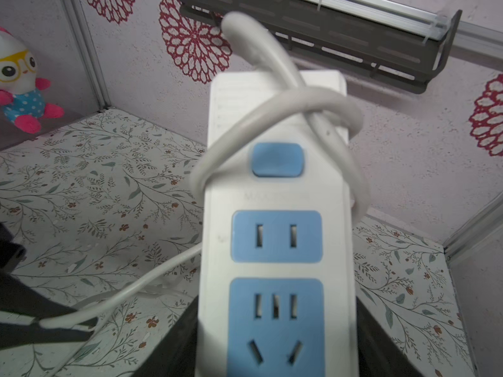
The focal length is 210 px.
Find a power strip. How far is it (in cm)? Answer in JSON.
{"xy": [276, 195], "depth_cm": 7.8}
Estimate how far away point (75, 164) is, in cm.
54.4
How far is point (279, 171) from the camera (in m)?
0.078
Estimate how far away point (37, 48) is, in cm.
57.4
